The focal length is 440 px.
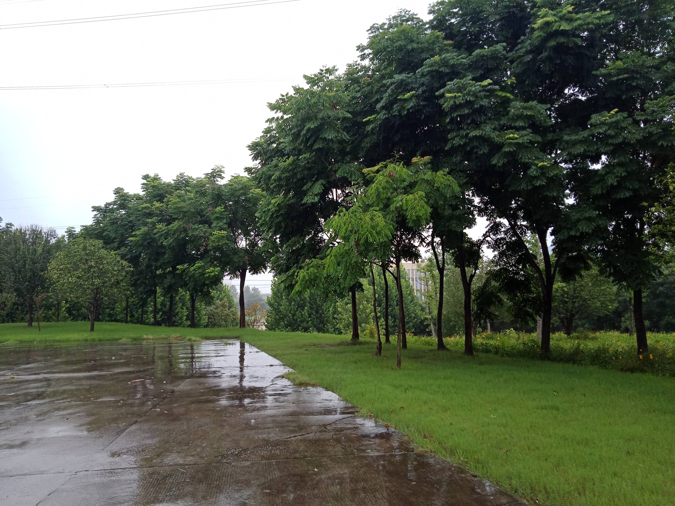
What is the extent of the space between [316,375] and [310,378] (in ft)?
1.40

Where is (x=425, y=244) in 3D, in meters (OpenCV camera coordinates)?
(3.16, -0.32, 15.98)

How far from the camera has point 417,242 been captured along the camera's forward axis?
16.3 m

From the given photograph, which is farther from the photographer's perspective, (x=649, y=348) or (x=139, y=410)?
(x=649, y=348)

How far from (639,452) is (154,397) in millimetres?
7861

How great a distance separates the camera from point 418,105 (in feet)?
40.0

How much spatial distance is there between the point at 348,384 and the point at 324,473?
16.4 ft

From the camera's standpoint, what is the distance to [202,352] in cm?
1780

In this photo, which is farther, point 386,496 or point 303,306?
point 303,306

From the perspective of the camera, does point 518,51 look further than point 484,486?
Yes

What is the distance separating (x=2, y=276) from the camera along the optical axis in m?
35.8

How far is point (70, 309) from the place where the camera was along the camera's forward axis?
5050 cm

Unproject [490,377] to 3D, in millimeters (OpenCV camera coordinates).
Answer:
(3545, 2898, 10297)

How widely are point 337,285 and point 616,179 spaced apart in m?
7.20

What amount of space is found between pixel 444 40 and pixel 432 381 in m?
10.6

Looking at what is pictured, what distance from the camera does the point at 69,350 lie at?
785 inches

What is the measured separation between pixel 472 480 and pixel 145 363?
1237 centimetres

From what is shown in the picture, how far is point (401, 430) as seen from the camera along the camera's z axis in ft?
19.9

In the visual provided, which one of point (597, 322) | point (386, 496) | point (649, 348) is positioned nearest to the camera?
point (386, 496)

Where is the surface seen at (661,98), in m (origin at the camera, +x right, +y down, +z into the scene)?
(6.97, -3.32, 9.55)

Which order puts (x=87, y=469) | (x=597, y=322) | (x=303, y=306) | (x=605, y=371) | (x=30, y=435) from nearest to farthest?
(x=87, y=469) → (x=30, y=435) → (x=605, y=371) → (x=597, y=322) → (x=303, y=306)

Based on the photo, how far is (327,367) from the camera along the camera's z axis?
476 inches

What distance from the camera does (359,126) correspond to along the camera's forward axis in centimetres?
1514
